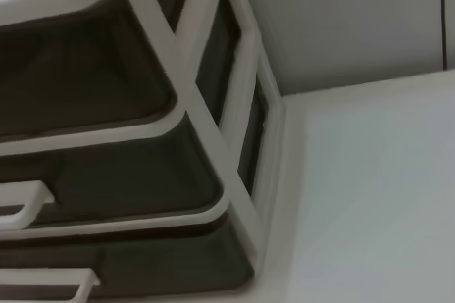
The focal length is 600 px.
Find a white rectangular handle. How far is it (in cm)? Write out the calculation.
Location: (29, 195)
Edge pixels: (17, 183), (20, 230)
Span in pixels = √((20 - 17)² + (230 - 183)²) = 47 px
Physical span ≈ 3.3 cm
Depth = focal length · physical span / span in pixels = 600 · 3.3 / 47 = 42.1 cm
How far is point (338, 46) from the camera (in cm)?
61.5
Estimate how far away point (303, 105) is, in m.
0.615
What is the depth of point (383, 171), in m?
0.540
